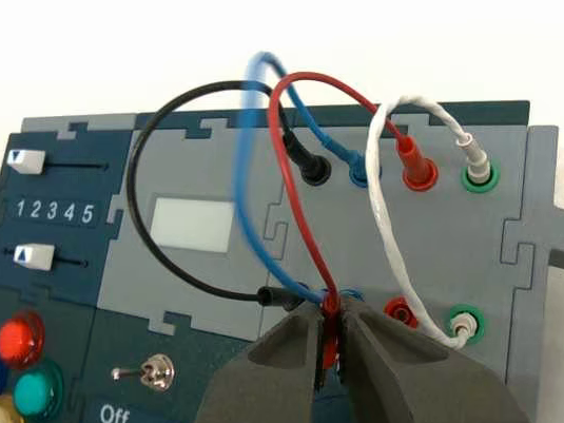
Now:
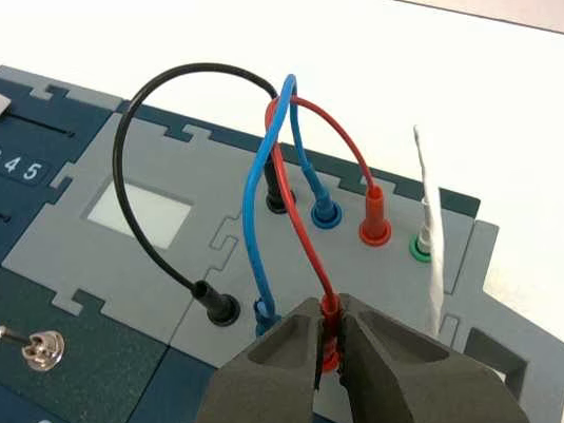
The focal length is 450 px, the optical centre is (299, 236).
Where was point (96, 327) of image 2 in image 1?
[192, 341]
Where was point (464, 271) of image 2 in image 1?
[528, 190]
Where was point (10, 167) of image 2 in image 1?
[69, 215]
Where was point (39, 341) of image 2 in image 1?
[150, 368]
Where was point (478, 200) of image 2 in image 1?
[527, 103]
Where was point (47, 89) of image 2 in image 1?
[69, 127]
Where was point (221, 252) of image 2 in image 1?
[276, 241]
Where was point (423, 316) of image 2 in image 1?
[492, 252]
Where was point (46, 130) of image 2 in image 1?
[84, 169]
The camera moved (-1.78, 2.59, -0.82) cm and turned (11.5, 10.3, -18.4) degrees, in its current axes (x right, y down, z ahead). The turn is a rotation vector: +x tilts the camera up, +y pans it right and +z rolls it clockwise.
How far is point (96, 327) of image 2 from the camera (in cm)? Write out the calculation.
Same point in image 1: (192, 341)
Lens distortion: small
Corrected for the turn = (192, 341) rotated by (-11.5, -10.3, 18.4) degrees = (44, 392)
Parallax in y = 392 - 327 = 65 px
Pixels from centre = 392 - 236 = 156 px
Depth = (focal length × move down - pixels from centre × move ahead) / parallax = (450 × 2.59 - 156 × (-0.82)) / 65 = (1165.5 - (-127.92)) / 65 = 1293.42 / 65 = 19.9 cm
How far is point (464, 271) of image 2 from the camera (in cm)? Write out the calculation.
Same point in image 1: (528, 190)
Lens distortion: small
Corrected for the turn = (528, 190) rotated by (-11.5, -10.3, 18.4) degrees = (426, 338)
Parallax in y = 338 - 271 = 67 px
Pixels from centre = 338 - 236 = 102 px
Depth = (focal length × move down - pixels from centre × move ahead) / parallax = (450 × 2.59 - 102 × (-0.82)) / 67 = (1165.5 - (-83.64)) / 67 = 1249.14 / 67 = 18.6 cm
